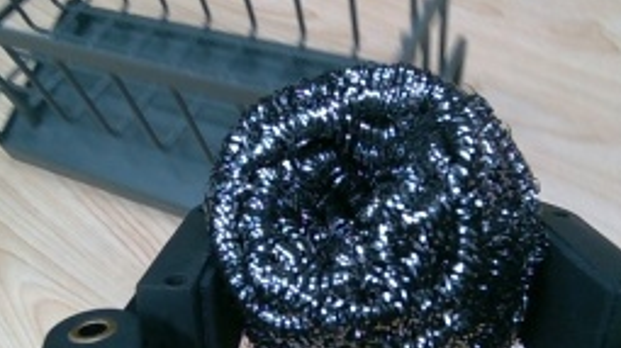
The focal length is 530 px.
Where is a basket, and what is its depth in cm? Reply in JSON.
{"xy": [110, 32], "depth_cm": 28.4}
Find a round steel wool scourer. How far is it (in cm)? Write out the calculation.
Position in the image: (376, 232)
Edge pixels: (234, 296), (535, 183)
Size in the image = sqrt((535 - 234)**2 + (296 - 183)**2) = 322 px
Real size ~ 4.7 cm
Depth = focal length * real size / size in the image = 530 * 4.7 / 322 = 7.7 cm
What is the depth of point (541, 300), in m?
0.09
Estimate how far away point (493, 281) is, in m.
0.07
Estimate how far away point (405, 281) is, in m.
0.07
